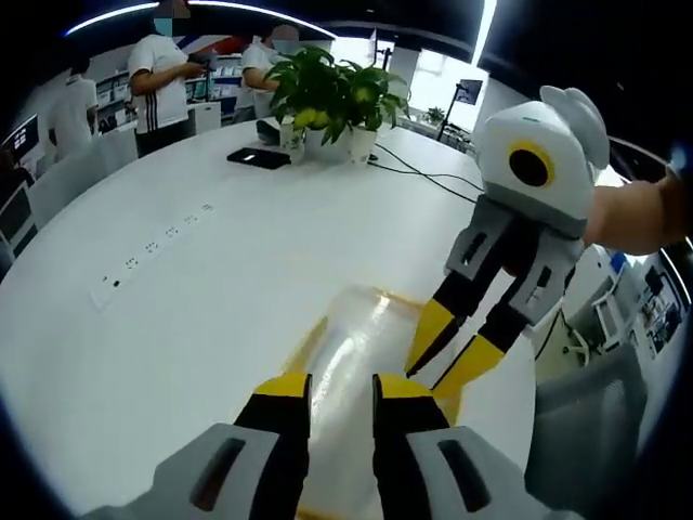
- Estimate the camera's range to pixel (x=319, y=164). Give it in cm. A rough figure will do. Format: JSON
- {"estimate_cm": 55}
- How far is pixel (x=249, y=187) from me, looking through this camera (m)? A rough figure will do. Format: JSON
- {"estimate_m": 0.41}
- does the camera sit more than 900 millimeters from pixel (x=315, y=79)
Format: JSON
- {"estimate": false}
